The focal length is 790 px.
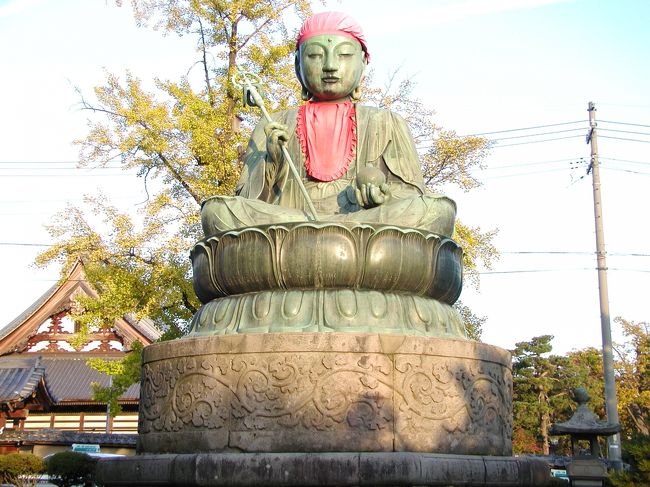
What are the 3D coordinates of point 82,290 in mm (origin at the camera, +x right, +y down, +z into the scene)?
(-7072, 1371, 22969)

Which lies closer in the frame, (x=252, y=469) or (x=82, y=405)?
(x=252, y=469)

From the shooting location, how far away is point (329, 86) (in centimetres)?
695

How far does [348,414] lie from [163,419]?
1277 millimetres

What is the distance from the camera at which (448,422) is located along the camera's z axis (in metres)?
4.79

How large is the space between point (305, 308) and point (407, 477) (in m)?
1.27

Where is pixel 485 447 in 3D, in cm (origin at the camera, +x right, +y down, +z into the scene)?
(102, 129, 498)

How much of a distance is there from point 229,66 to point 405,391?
36.4 ft

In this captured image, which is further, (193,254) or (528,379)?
(528,379)

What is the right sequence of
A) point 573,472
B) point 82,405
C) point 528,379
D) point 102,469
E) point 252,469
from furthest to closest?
1. point 528,379
2. point 82,405
3. point 573,472
4. point 102,469
5. point 252,469

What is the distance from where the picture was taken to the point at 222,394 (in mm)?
4777

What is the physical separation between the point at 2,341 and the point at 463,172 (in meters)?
14.8

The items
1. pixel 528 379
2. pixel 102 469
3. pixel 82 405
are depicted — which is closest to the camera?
pixel 102 469

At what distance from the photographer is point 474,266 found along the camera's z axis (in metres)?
13.6

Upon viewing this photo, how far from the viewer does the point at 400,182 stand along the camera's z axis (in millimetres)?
6539

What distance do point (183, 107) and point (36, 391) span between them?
8529mm

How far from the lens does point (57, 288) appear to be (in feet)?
71.8

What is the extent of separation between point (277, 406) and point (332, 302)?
0.79 metres

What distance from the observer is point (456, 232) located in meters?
13.5

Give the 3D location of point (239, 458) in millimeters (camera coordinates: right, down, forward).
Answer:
(-479, 1205, 4414)

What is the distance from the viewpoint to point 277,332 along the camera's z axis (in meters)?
4.82

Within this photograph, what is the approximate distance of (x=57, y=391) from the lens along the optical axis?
22.2 m

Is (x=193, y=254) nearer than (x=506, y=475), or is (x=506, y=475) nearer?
(x=506, y=475)
